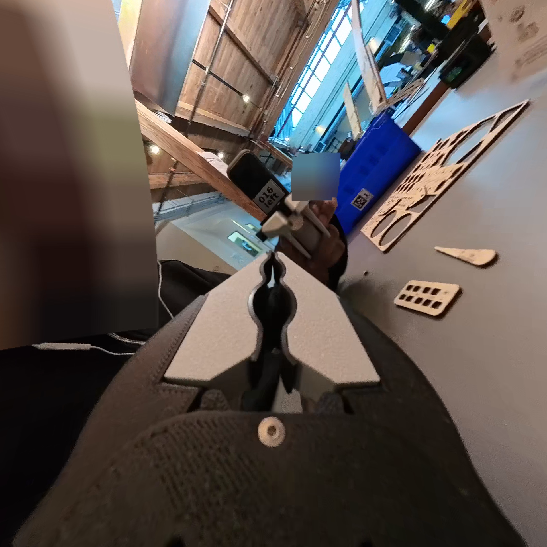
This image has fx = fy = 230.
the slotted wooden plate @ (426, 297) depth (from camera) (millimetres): 168
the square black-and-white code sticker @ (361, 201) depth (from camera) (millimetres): 505
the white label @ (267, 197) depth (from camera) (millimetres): 320
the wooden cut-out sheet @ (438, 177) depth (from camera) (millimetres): 288
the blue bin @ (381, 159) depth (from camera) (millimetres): 461
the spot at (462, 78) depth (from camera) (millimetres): 500
